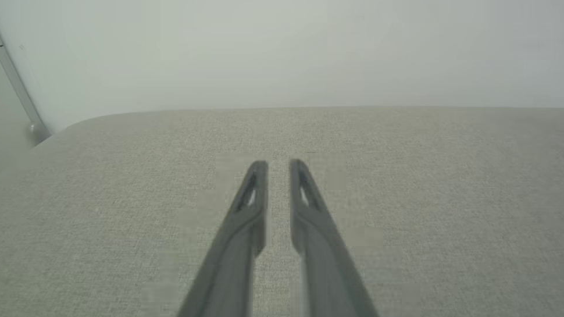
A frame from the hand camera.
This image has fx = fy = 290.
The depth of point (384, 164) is 31.9 centimeters.
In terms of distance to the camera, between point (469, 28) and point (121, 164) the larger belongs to point (469, 28).
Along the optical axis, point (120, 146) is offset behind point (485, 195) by 11.5 centimeters.
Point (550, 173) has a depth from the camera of 29.4 centimeters.
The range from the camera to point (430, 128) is 38.9 centimeters.
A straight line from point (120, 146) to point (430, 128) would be 42.4 centimeters long.
